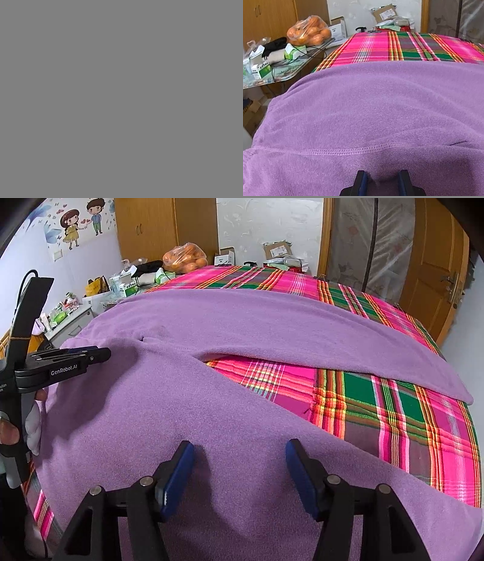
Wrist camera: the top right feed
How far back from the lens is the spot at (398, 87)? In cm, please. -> It's roughly 20.9 centimeters from the lens.
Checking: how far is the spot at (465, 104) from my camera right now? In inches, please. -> Roughly 6.9 inches from the viewpoint.
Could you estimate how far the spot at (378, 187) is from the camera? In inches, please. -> I'd estimate 4.1 inches.
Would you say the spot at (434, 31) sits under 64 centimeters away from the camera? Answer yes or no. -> no
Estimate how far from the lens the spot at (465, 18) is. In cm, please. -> 137.4 centimeters from the camera.
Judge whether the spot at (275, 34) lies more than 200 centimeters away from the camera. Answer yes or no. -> no
